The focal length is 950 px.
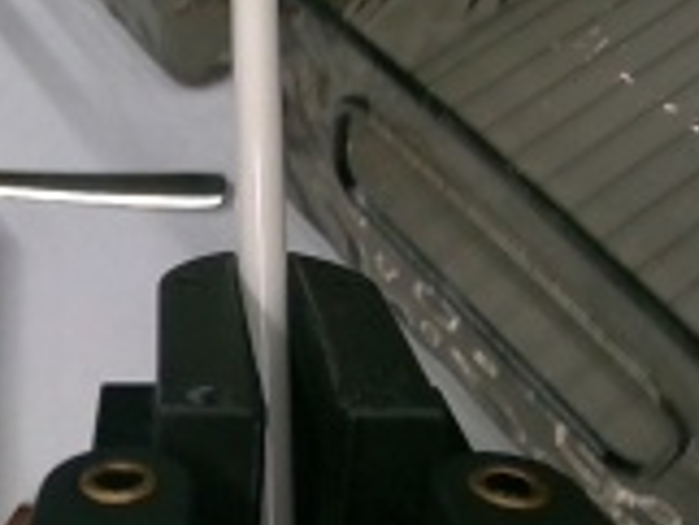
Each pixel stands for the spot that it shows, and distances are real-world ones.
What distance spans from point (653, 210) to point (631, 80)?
0.040 metres

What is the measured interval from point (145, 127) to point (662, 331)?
0.154m

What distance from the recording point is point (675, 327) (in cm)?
14.1

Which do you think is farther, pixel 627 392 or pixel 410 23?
pixel 410 23

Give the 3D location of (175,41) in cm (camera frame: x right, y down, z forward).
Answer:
(-4.6, -5.8, 24.3)

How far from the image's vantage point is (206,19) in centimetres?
24.0

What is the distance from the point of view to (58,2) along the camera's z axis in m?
0.275

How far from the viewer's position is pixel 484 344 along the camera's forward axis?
195 mm

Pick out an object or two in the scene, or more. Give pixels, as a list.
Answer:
- white chopstick (253, 2)

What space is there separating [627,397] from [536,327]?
21mm

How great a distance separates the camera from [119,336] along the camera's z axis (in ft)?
0.722

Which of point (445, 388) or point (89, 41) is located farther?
point (89, 41)

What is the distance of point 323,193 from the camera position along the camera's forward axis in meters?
0.216

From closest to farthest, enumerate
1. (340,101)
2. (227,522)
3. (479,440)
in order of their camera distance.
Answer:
(227,522)
(340,101)
(479,440)

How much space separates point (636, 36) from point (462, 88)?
4.9 centimetres

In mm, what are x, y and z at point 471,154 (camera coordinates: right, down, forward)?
(18, -17, 155)

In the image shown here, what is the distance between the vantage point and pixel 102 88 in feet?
0.847

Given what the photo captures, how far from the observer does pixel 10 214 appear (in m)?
0.237
